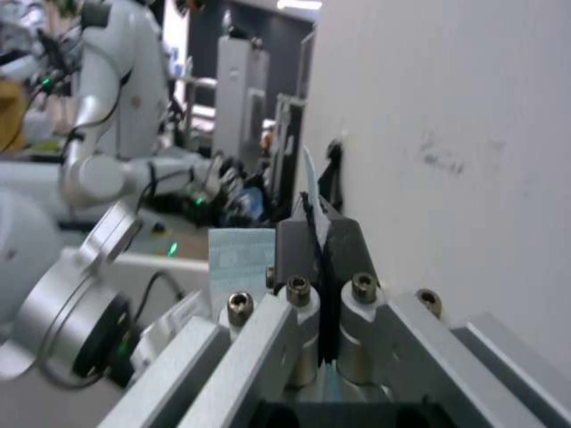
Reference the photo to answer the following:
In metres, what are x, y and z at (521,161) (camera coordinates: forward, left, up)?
(0.380, -0.308, 0.057)

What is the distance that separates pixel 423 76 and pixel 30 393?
3.015 feet

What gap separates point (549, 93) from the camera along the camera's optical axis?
35.1 cm

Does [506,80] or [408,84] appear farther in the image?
[408,84]

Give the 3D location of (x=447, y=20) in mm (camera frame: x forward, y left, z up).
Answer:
(544, -302, 283)

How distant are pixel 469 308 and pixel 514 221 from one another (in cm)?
12.1

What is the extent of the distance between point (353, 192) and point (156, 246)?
28.39 inches

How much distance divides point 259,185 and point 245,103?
1092 mm

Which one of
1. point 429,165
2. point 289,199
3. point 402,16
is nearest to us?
point 429,165

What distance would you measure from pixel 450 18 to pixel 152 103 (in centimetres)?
89.0

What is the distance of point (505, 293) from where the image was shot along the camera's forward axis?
38.8 centimetres

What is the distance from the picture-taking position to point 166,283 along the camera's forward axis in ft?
1.881

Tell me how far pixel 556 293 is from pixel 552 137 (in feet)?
0.453

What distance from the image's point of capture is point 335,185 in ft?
3.432

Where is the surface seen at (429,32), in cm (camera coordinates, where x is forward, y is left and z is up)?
(59.4, -29.3, 29.1)

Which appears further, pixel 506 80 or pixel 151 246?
pixel 151 246

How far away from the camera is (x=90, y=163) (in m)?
0.676

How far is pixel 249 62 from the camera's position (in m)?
2.832

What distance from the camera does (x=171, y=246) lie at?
44.38 inches

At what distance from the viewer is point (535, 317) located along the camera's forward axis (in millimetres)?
348

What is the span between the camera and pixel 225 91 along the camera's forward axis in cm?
287.7

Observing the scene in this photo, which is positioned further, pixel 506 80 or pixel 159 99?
pixel 159 99

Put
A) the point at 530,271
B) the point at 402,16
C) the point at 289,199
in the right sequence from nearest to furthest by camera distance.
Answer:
the point at 530,271 < the point at 402,16 < the point at 289,199
